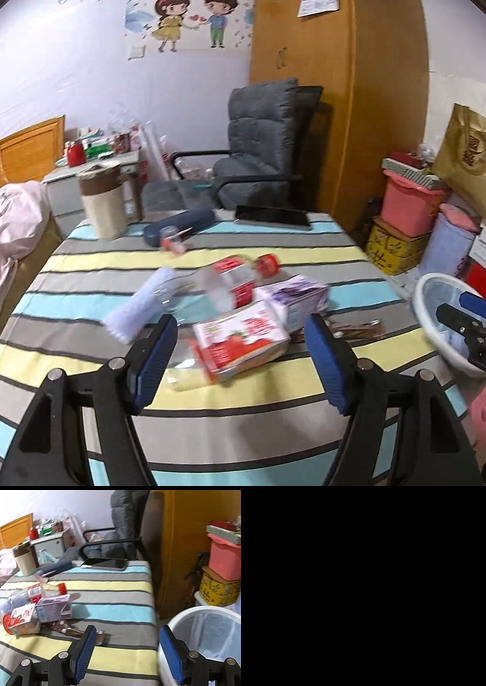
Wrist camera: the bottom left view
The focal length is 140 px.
The scene depth at the point at (186, 602) is 0.796 metres.
The z-distance from the camera to the white bin at (237, 616) is 0.211 metres.
Relative to the point at (141, 659), the point at (140, 606) is further back by 0.099 metres.
From where the picture was taken, the point at (80, 503) is about 1.086 metres away.
The 3D distance between the white bin at (237, 616) and the point at (141, 659) comes to 0.237 metres.
